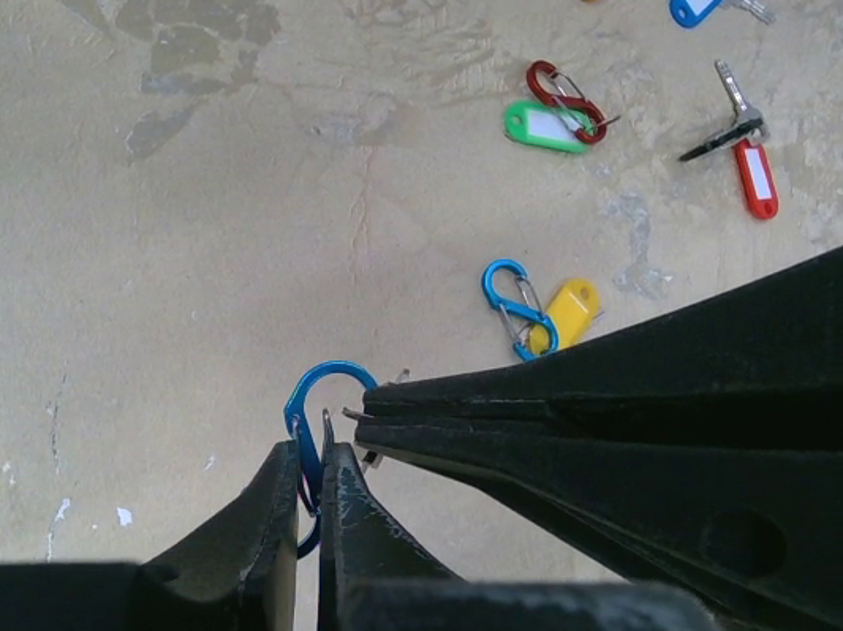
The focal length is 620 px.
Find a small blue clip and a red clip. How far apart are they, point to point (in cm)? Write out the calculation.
Small blue clip: pixel (502, 304), depth ≈ 28.5 cm
Red clip: pixel (560, 98), depth ≈ 30.1 cm
Offset across the image ≈ 10.8 cm
Depth offset = 30.1 - 28.5 = 1.6 cm
Distance = sqrt(offset across the image^2 + depth offset^2) = sqrt(10.8^2 + 1.6^2) = 10.9 cm
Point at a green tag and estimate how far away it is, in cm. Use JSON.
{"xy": [536, 125], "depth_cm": 30.1}
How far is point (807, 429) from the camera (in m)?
0.08
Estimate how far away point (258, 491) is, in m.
0.11
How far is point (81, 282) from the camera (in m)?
0.23
